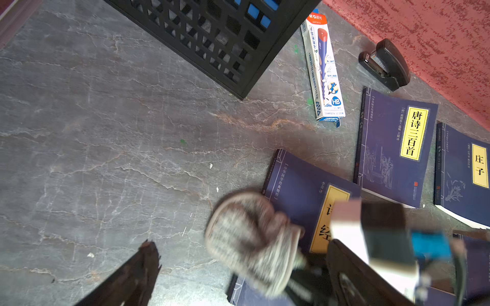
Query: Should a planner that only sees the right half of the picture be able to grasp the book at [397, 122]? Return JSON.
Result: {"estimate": "yes"}
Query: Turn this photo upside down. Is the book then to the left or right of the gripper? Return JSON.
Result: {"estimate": "left"}
